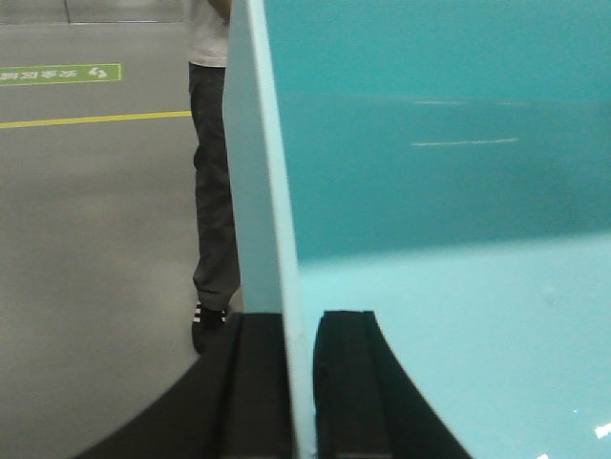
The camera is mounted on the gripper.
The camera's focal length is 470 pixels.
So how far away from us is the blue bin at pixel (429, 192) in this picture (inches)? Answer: 9.7 inches.
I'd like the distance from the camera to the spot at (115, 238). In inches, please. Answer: 70.8 inches.
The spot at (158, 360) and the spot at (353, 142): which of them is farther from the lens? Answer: The spot at (158, 360).
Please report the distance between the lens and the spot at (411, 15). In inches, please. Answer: 9.2 inches.
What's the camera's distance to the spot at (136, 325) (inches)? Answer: 58.8 inches.
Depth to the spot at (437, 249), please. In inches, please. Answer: 9.5 inches.
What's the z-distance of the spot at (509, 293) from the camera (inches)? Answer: 9.3 inches.
